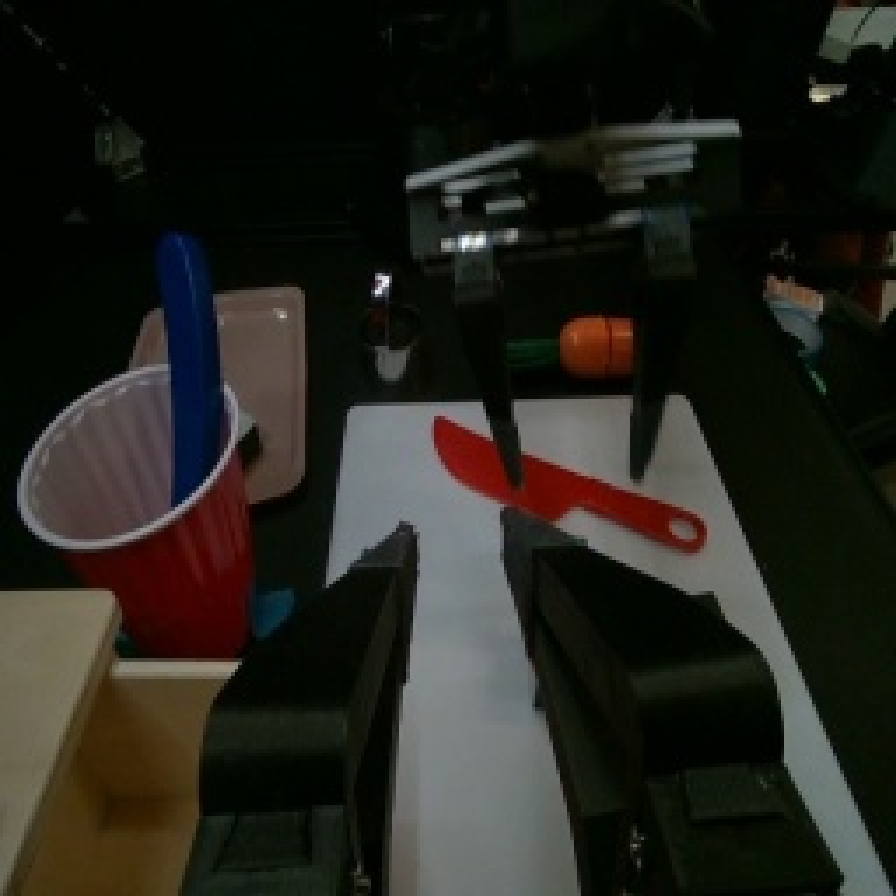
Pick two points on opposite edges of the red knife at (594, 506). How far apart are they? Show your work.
Physical size: about 17.3 cm
Edge pixels: (436, 446), (701, 547)
Apparent size = sqrt((701 - 436)^2 + (547 - 446)^2) = 284 px
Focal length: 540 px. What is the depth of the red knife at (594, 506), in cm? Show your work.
Distance = focal length * physical size / apparent size = 540 * 17.3 / 284 = 32.9 cm
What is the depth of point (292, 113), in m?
0.66
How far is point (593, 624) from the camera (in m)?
0.09
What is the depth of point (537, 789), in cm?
25.0
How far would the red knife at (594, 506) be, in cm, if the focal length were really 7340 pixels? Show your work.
Distance = focal length * physical size / apparent size = 7340 * 17.3 / 284 = 447.1 cm
